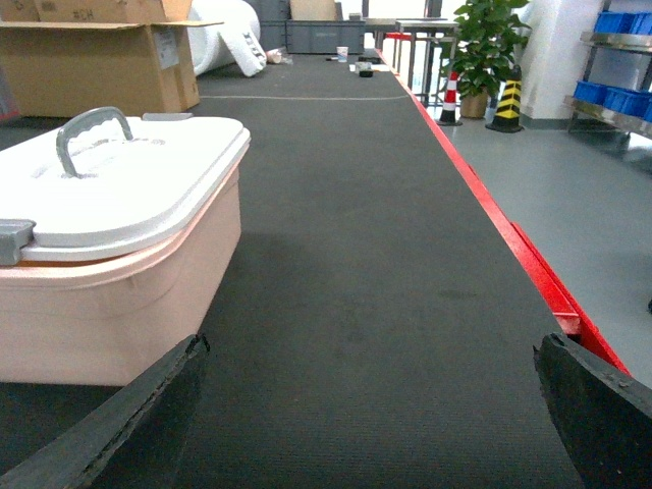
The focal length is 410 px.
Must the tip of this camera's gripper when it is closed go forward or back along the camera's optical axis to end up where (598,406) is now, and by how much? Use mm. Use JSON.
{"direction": "back", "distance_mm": 22}

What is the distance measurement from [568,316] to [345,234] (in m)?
0.30

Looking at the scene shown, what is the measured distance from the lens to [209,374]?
1.217 feet

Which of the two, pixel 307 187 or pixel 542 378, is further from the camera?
pixel 307 187

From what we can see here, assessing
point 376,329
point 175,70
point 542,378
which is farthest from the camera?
point 175,70

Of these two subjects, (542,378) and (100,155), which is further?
(100,155)

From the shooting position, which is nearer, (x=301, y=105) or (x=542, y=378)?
(x=542, y=378)

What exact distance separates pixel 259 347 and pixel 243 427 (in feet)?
0.28

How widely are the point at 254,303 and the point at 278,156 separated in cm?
53.8

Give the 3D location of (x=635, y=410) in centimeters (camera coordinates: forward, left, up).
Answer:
(7.1, -5.3, -2.8)

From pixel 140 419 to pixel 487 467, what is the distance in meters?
0.30

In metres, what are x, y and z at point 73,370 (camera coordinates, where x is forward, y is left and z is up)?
(0.326, 0.208, -0.094)

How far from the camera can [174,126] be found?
1.595 feet

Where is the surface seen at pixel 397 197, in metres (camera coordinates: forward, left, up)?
(0.724, -0.116, 0.100)

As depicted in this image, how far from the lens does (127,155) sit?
0.39m

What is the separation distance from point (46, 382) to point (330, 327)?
0.25 m

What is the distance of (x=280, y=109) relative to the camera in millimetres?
1333

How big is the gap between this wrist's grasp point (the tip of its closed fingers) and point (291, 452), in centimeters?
25.3

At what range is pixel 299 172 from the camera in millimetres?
828

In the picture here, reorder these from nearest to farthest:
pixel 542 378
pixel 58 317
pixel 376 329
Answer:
pixel 542 378, pixel 58 317, pixel 376 329

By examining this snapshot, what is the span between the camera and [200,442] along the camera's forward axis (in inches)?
12.61

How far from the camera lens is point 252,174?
0.82 metres

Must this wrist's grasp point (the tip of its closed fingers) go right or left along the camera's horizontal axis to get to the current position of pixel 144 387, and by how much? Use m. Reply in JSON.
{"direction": "left", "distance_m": 0.046}

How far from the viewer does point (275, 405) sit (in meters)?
0.34

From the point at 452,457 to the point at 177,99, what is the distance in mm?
1270

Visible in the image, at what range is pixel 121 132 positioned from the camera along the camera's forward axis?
460 mm

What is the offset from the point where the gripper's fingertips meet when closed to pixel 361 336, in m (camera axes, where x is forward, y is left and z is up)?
(0.312, -0.020, -0.062)
